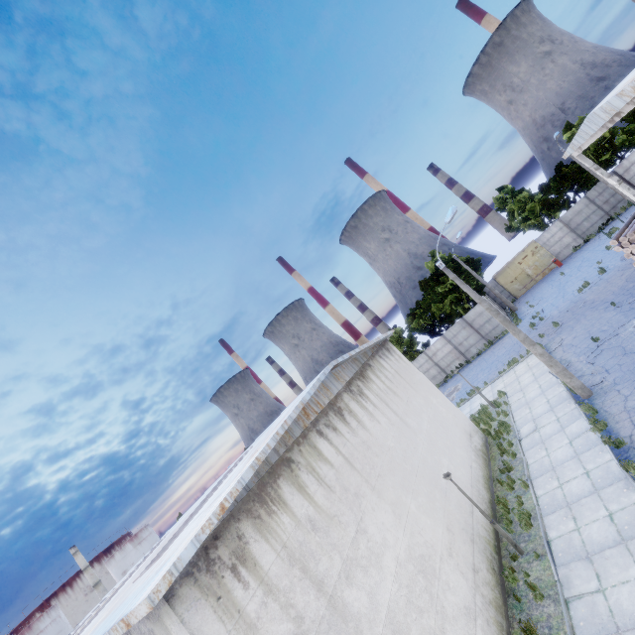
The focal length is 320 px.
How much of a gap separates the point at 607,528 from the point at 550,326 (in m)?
18.1

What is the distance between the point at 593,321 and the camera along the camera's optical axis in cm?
1925

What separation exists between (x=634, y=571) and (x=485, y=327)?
26.7 meters

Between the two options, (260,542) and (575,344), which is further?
(575,344)

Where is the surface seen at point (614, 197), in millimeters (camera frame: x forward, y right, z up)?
(32750, 30652, 12332)

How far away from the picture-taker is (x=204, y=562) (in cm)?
577

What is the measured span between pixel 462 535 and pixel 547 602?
247 cm

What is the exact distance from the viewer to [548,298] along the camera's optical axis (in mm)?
29484

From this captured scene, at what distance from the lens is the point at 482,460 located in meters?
15.7

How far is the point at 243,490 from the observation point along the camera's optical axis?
7168mm

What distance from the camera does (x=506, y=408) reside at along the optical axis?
19.3 m

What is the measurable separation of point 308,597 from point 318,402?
5.42m

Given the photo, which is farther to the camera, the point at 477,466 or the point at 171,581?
the point at 477,466

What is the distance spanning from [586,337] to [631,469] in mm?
11230

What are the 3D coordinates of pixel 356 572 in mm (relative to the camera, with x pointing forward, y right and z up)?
(7414, 915, -5966)

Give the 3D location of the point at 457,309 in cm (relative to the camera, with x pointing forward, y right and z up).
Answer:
(3603, 1593, 96)

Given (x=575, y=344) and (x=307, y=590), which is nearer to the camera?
(x=307, y=590)

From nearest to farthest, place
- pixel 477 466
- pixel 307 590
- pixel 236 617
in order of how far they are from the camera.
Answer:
pixel 236 617 → pixel 307 590 → pixel 477 466

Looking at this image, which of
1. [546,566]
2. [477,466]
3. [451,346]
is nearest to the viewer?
[546,566]

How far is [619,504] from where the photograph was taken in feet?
30.9

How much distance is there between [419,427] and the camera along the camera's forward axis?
1422 centimetres

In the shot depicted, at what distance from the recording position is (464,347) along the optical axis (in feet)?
110

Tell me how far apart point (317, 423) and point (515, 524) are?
866 cm
